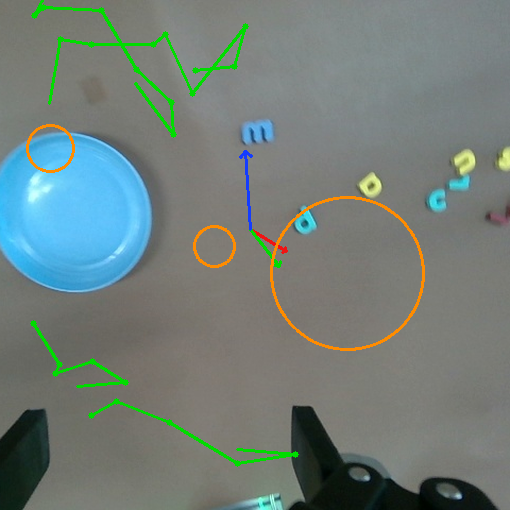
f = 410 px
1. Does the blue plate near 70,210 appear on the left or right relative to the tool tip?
Left.
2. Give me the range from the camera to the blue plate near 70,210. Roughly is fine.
0.52 m.
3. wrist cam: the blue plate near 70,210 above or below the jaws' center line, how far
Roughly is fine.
Up by 0.09 m.
